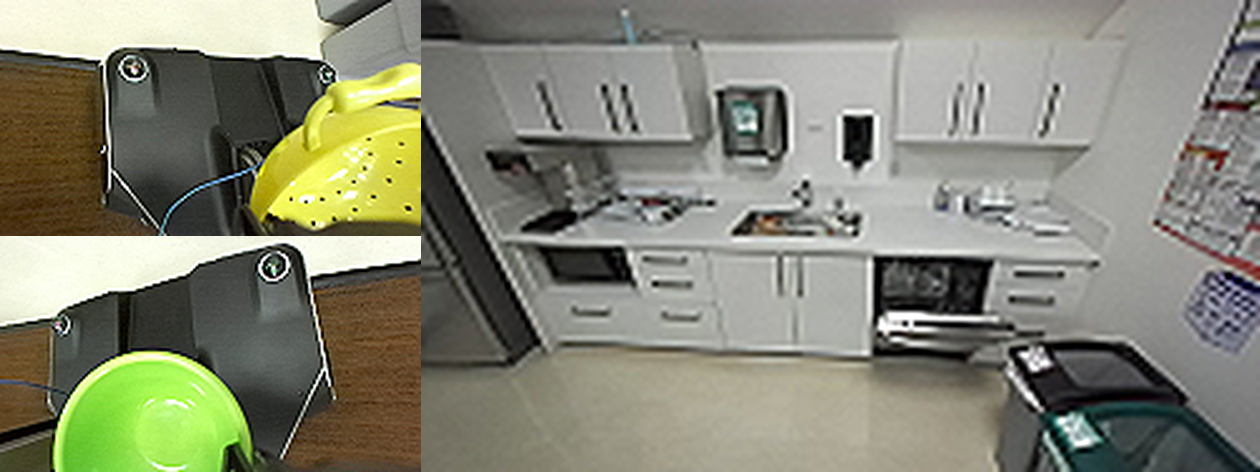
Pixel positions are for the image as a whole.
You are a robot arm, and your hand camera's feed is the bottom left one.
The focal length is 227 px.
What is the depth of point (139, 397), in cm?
18.4
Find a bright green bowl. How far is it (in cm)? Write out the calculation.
Position in the image: (151, 417)
Endpoints: (61, 411), (241, 411)
Span in the image = 241 - 61 = 180 px
Physical span ≈ 12.7 cm
Depth = focal length * physical span / span in the image = 227 * 12.7 / 180 = 16.0 cm
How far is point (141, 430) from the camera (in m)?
0.174
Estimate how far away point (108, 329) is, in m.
0.544
